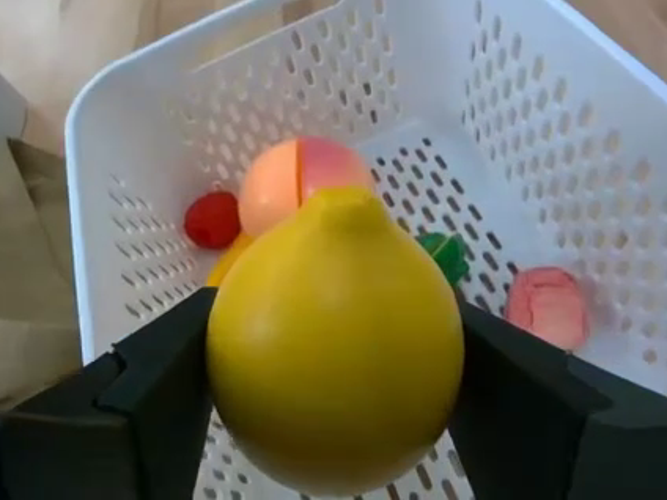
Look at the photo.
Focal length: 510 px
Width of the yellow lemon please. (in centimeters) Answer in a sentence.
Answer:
To grasp the yellow lemon, the gripper must open about 4.2 centimetres.
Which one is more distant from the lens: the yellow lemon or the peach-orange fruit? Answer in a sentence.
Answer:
Of the yellow lemon and the peach-orange fruit, the camera is farther from the peach-orange fruit.
